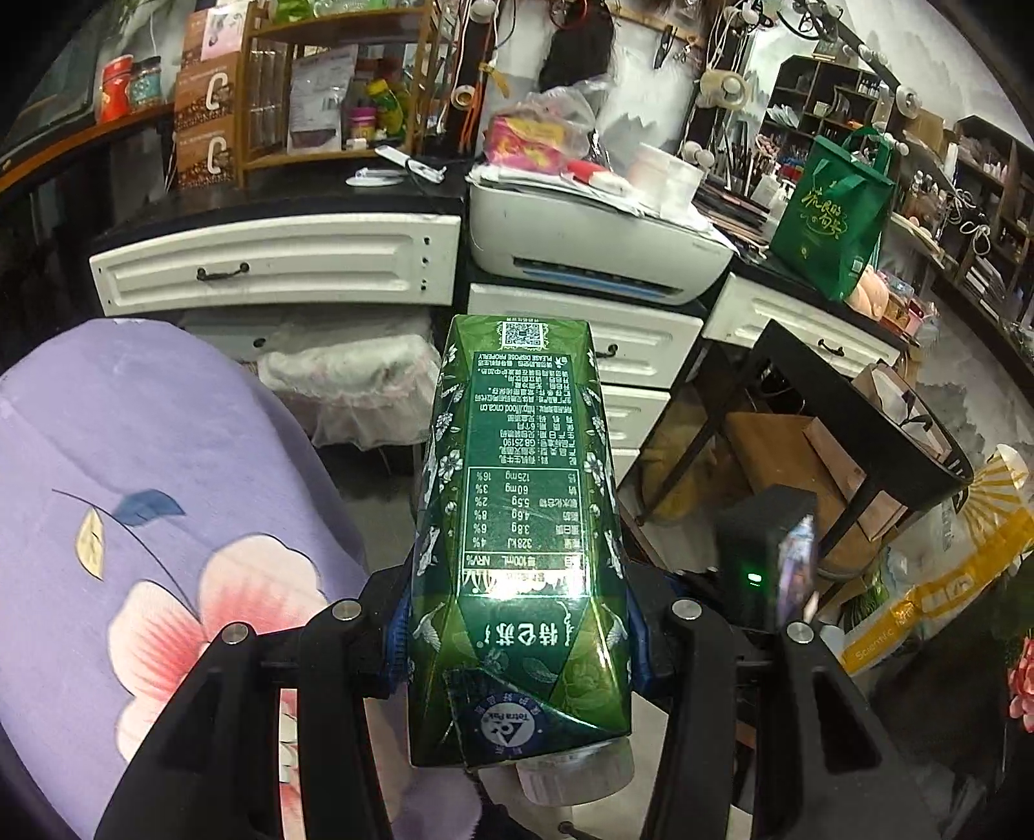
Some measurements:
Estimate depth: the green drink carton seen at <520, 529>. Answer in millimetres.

Maybe 80 millimetres.

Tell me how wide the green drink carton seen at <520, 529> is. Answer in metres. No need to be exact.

0.04 metres

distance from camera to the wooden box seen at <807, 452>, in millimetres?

Maybe 704 millimetres.

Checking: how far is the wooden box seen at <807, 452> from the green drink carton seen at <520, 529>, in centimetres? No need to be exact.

They're about 89 centimetres apart.

